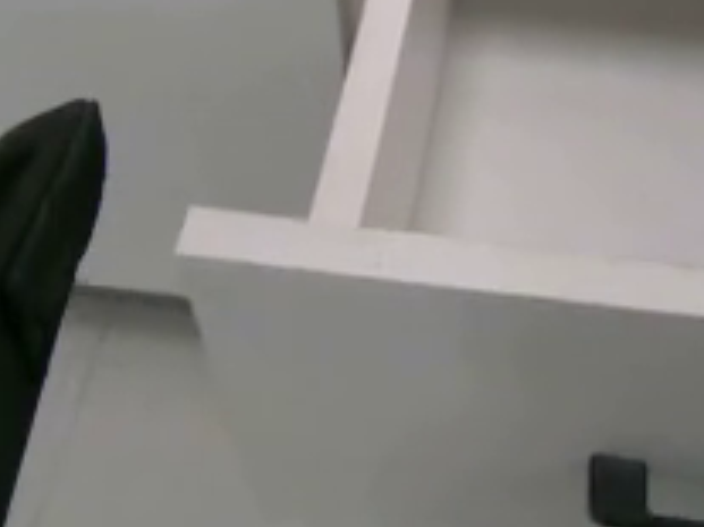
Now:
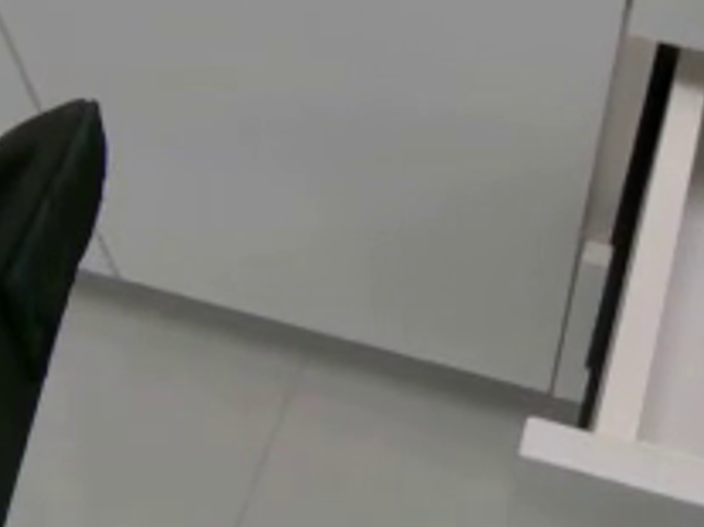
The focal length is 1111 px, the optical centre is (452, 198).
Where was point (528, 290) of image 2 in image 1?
[308, 176]
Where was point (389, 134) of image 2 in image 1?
out of view
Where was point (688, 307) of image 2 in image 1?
[473, 148]
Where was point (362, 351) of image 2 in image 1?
[169, 309]
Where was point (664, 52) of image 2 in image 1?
out of view
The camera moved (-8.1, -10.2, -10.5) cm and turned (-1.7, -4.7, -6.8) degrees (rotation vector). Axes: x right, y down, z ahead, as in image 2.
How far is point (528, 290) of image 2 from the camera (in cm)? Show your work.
Same point in image 1: (308, 176)
Lens distortion: small
With the camera's turn undone = (308, 176) rotated by (1.7, 4.7, 6.8) degrees = (405, 132)
Parallax in y = 132 − 290 = -158 px
Pixels from centre = 132 − 198 = -66 px
Depth = (focal length × move down − pixels from centre × move ahead) ÷ parallax = (1111 × (-10.2) − (-66) × (-10.5)) ÷ (-158) = (-11332.2 − 693) ÷ (-158) = -12025.2 ÷ (-158) = 76.1 cm
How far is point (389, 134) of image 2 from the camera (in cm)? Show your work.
Same point in image 1: out of view, so can't triangulate
Estimated depth ≈ 66.2 cm
